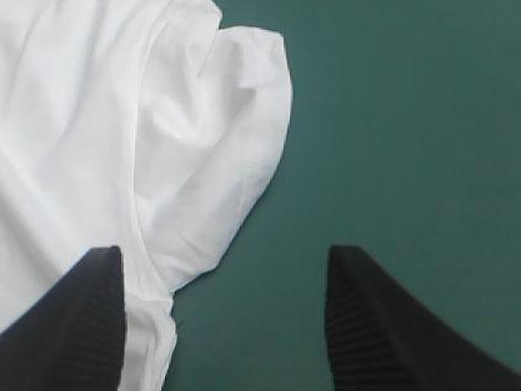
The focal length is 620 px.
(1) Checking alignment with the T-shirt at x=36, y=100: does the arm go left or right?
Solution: left
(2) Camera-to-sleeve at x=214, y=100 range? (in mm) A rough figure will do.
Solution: 426 millimetres
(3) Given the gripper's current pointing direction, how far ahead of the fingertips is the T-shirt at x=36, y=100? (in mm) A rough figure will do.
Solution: 300 millimetres
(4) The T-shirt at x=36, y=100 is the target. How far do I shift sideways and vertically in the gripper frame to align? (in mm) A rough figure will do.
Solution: 124 millimetres left, 59 millimetres down
